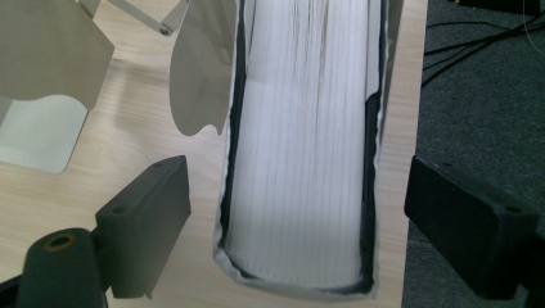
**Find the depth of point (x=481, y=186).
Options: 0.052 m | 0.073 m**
0.073 m

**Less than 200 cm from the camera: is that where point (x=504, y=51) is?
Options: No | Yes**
Yes

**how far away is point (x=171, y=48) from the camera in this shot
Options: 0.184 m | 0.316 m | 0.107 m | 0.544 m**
0.316 m

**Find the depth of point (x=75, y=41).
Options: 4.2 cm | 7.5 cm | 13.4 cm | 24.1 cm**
24.1 cm

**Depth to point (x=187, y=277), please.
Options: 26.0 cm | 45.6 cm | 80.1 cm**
26.0 cm

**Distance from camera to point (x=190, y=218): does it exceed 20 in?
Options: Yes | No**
No

